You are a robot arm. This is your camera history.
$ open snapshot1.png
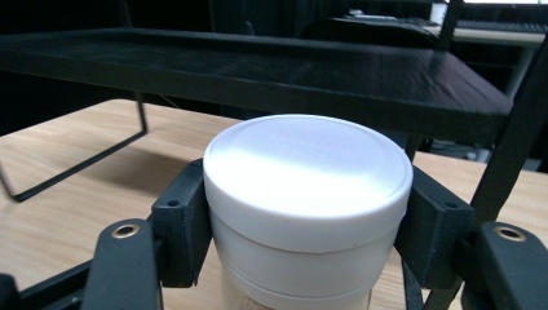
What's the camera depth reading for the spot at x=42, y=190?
35.1 centimetres

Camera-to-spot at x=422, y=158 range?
45.0 centimetres

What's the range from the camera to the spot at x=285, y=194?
6.5 centimetres

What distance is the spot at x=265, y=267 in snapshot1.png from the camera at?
6.9 centimetres

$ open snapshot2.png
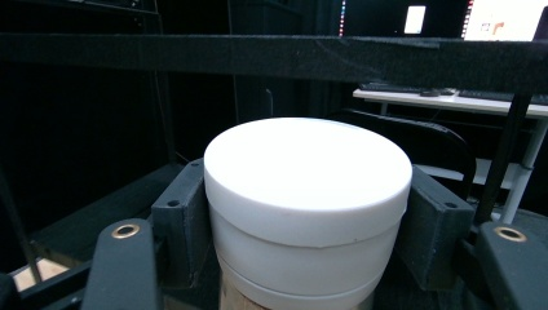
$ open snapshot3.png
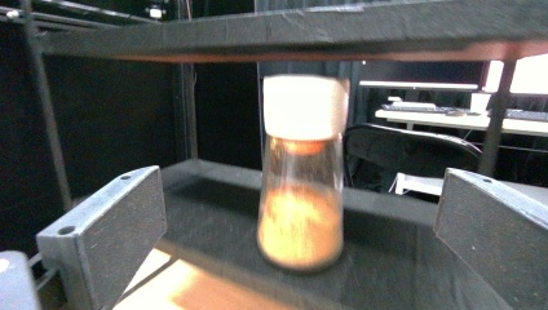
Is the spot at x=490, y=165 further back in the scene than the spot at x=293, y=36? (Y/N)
Y

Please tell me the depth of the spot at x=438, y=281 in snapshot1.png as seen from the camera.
7.3 centimetres

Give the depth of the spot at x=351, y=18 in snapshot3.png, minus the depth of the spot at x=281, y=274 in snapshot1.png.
11.0 centimetres

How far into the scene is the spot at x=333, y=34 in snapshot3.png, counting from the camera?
18.6 centimetres

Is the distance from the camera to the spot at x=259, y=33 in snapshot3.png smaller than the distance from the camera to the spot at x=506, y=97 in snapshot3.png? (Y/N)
Y

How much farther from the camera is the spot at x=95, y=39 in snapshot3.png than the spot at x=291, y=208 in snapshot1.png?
23.3 centimetres

